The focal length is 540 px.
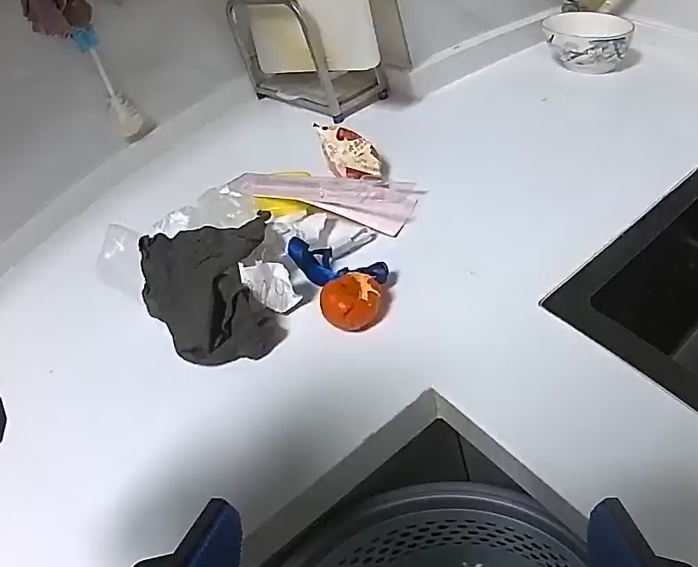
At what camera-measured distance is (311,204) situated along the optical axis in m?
0.462

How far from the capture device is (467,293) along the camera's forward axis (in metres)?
0.368

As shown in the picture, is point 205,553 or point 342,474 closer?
point 205,553

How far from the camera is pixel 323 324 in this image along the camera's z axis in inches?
15.14

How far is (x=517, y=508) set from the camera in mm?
309

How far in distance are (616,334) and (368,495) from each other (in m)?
0.192

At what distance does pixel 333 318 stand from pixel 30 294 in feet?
1.406

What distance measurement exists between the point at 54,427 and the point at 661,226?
51.4 centimetres

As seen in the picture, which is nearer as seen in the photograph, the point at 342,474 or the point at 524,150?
the point at 342,474

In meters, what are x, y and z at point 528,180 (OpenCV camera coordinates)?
(0.152, -0.093, 0.445)

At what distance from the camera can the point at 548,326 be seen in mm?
328

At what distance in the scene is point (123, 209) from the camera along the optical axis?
636 millimetres

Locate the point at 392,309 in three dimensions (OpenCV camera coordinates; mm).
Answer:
(30, 18, 377)

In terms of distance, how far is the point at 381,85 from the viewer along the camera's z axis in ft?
2.069

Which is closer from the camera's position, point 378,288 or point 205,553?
point 205,553

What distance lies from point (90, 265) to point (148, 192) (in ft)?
0.425

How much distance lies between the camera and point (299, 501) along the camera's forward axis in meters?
0.295

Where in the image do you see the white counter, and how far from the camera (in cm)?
(78, 484), 34.4 cm
